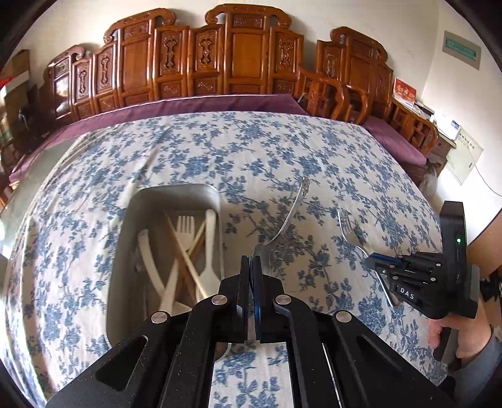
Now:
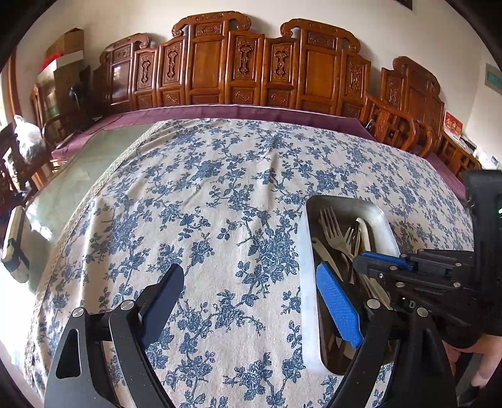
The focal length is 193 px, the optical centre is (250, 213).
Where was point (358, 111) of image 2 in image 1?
[291, 86]
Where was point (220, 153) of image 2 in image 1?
[112, 159]
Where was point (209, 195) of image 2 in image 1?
[92, 202]
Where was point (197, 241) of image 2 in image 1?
[78, 241]
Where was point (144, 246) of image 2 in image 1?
[51, 250]
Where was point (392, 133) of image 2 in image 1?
[322, 103]
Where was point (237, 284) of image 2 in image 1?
[93, 273]
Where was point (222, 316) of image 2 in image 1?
[84, 298]
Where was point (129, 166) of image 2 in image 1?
[51, 184]
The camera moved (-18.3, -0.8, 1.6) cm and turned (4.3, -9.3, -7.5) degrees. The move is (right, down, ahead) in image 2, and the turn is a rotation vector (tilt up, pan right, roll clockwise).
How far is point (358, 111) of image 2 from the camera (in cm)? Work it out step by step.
Same point in image 1: (291, 86)
Lens distortion: too large to triangulate
Depth: about 98.8 cm
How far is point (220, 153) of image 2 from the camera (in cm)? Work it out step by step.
Same point in image 1: (112, 159)
Lens distortion: too large to triangulate
Depth: about 39.8 cm
